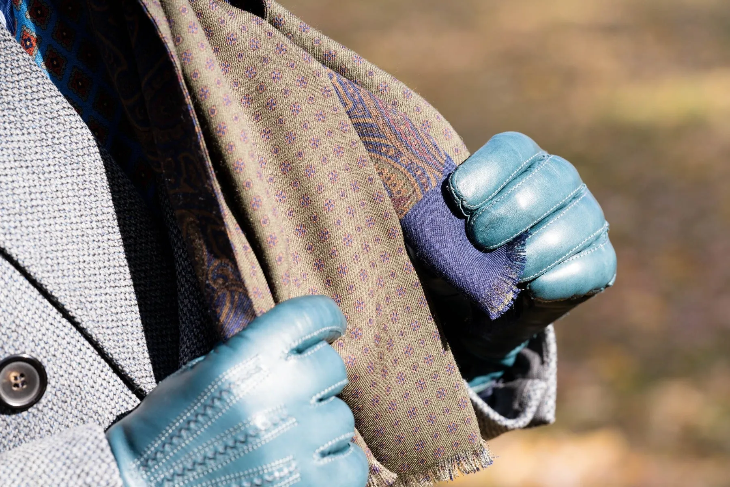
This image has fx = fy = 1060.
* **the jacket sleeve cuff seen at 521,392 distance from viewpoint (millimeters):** 662
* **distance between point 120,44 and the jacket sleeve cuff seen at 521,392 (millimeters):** 324
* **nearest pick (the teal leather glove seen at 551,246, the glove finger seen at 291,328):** glove finger
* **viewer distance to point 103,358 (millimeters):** 511
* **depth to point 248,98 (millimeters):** 549
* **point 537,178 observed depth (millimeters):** 562
